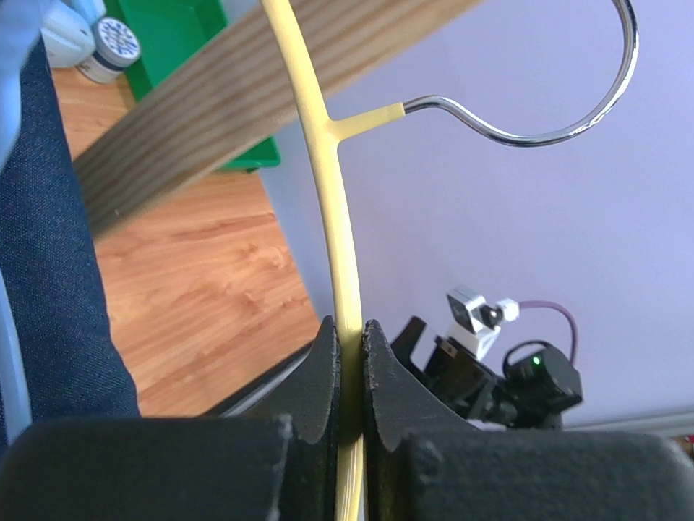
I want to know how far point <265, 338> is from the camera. Approx. 818 millimetres
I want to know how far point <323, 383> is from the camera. Approx. 93 millimetres
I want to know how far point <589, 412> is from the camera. Approx. 785 millimetres
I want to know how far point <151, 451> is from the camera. Approx. 33 millimetres
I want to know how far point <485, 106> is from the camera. Approx. 745 millimetres
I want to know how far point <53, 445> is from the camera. Approx. 34 millimetres
